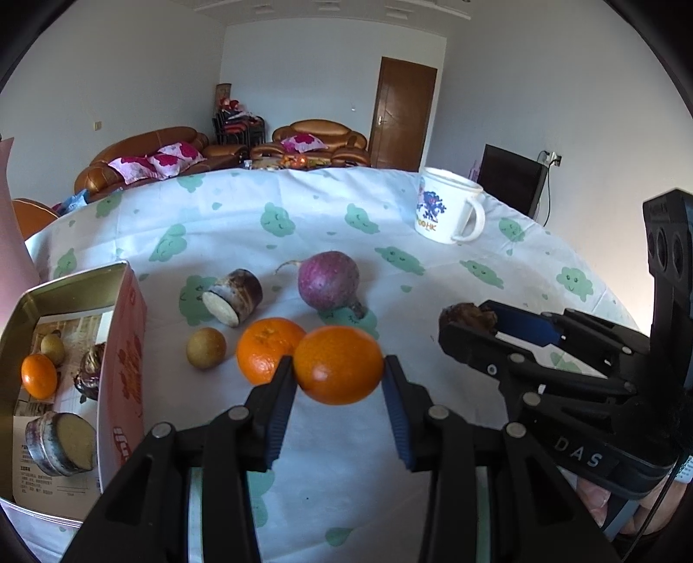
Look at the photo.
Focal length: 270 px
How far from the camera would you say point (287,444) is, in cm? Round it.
13 cm.
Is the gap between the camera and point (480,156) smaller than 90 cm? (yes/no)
No.
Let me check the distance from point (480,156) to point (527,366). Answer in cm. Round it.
291 cm.
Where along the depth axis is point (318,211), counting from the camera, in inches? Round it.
15 in.
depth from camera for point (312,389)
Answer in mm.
102 mm.
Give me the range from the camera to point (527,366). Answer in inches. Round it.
3 in.
